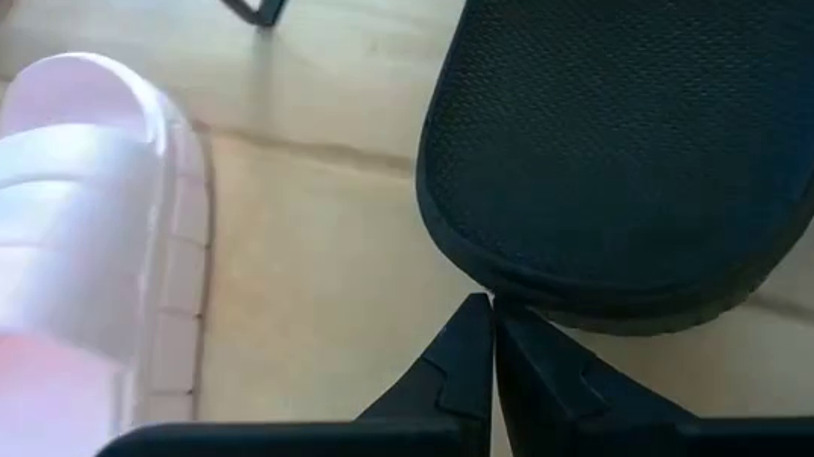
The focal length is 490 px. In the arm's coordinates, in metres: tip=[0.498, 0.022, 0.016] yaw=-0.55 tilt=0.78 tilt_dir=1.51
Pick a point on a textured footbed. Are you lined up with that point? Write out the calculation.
Textured footbed: pixel (637, 121)
Going straight down, the gripper lands at: (529, 325)
Error right in the image: about 0.033 m
Error up in the image: about 0.034 m
Image right, in the arm's axes = (cos(yaw), sin(yaw)) = (cos(-0.55), sin(-0.55)) = (0.853, -0.523)
Image up, in the arm's axes = (-sin(yaw), cos(yaw)) = (0.523, 0.853)
Move = error right * image right + error up * image up = 0.033 * (0.853, -0.523) + 0.034 * (0.523, 0.853) = (0.046, 0.012) m
Target = tip + move = (0.498, 0.022) + (0.046, 0.012) = (0.544, 0.034) m
Length of the move = sqrt(0.046^2 + 0.012^2) = 0.048 m
Lined up (within 0.02 m)? 0.048 >= 0.02, so no
